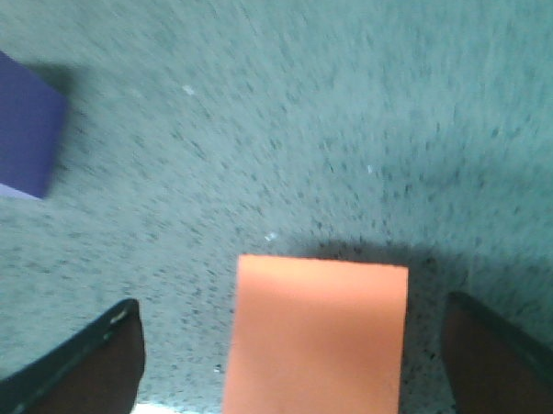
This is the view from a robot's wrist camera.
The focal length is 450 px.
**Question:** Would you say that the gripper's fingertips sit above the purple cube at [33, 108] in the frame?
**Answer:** no

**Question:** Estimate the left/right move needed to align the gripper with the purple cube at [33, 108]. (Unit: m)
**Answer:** left: 0.136

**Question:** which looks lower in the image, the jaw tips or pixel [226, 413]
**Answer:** pixel [226, 413]

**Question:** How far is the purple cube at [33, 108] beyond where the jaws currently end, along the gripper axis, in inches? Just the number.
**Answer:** 5.4

